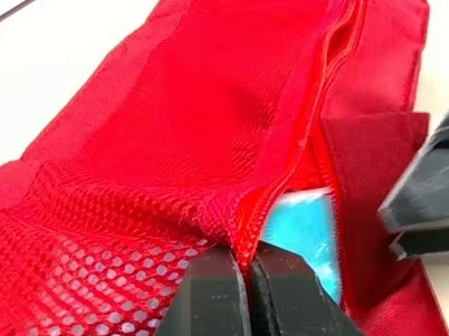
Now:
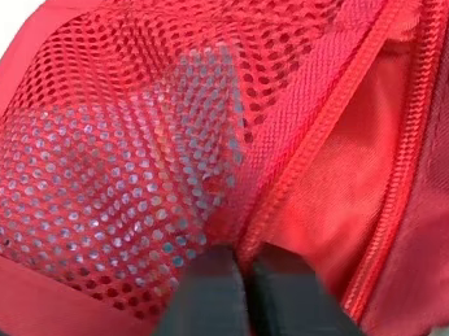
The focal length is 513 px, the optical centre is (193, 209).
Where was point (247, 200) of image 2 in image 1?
moved
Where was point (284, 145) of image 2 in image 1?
moved
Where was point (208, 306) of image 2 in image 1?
on the gripper
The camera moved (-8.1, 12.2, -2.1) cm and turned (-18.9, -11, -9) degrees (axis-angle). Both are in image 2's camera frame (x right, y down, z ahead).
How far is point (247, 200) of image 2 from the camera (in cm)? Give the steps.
Match in image 1: it moved, so can't triangulate
Depth by eye ≈ 9.7 cm
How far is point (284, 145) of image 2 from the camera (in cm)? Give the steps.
Match in image 1: it moved, so can't triangulate
Depth by eye ≈ 9.8 cm
